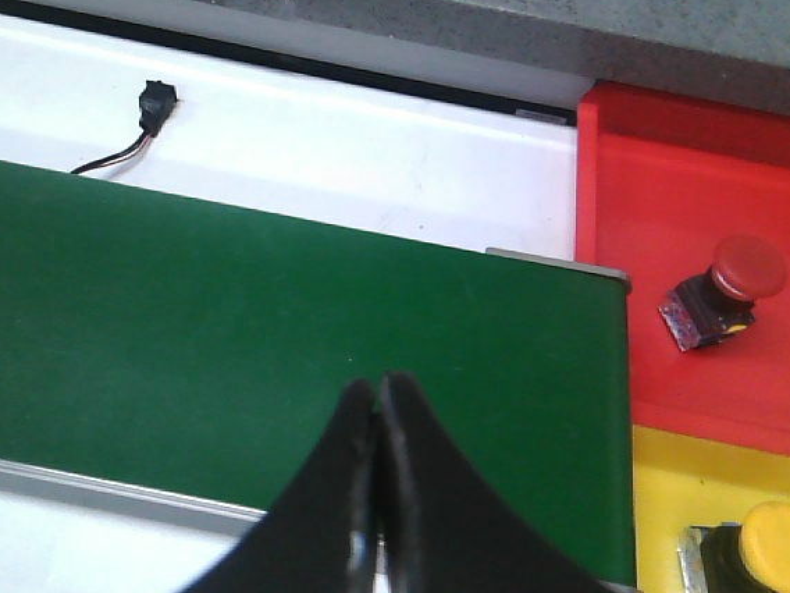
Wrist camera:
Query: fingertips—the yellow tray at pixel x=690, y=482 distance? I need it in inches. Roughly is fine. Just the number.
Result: 13
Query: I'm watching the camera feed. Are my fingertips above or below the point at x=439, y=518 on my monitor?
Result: above
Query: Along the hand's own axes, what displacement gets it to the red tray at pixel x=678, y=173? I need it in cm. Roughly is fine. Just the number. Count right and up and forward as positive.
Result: [22, -6, 39]
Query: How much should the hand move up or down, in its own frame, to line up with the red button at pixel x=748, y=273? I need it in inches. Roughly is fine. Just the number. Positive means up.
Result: -3
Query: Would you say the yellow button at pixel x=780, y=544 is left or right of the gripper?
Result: right
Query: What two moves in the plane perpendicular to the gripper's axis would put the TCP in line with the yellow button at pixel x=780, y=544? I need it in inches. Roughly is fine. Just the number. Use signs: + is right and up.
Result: [7, -6]
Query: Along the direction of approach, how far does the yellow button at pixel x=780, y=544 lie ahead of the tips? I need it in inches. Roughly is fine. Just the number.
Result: 5
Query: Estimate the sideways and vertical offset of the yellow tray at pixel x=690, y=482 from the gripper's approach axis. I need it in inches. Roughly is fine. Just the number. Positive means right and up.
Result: [7, -7]
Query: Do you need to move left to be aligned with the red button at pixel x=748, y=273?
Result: no
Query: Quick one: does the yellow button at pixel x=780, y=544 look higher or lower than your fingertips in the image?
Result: lower
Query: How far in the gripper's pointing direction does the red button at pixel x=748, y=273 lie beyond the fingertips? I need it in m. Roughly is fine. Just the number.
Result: 0.24
